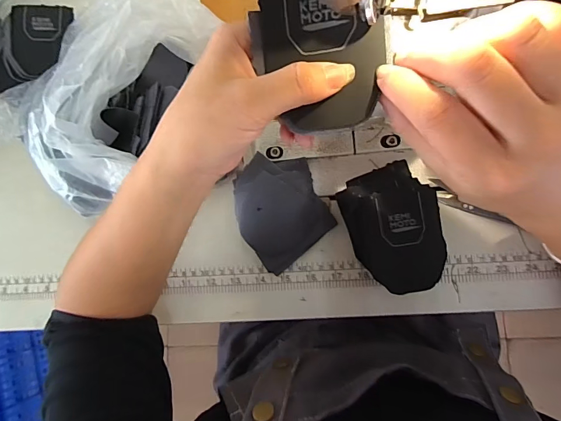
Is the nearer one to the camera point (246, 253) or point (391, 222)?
point (391, 222)

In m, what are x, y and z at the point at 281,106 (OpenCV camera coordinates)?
(0.001, -0.051, 0.177)

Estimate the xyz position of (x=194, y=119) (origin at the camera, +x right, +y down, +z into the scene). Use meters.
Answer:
(-0.043, -0.046, 0.183)

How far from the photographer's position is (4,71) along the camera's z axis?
1.301 ft

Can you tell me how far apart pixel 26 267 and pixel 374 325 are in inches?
16.05

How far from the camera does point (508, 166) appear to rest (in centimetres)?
15.0

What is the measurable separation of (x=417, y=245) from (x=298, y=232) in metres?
0.11

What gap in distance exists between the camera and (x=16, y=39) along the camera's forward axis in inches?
15.48

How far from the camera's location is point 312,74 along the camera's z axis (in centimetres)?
17.4

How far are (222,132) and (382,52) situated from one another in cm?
9.0

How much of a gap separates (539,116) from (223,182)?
283 millimetres

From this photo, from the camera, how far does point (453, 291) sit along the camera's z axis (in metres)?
0.34

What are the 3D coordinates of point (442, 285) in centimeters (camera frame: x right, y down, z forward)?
(15.2, 7.1, 34.4)

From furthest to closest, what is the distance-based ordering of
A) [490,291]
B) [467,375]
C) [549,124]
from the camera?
[490,291] > [467,375] > [549,124]

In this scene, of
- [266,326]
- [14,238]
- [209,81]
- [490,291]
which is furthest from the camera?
[266,326]

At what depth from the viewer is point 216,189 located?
1.237 ft

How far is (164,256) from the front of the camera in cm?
26.8

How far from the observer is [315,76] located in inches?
6.92

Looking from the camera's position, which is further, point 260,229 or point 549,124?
point 260,229

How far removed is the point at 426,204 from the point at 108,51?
30.3 centimetres

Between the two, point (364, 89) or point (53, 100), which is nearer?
point (364, 89)

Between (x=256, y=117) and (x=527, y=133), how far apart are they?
11.6 centimetres

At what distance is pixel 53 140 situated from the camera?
311 millimetres
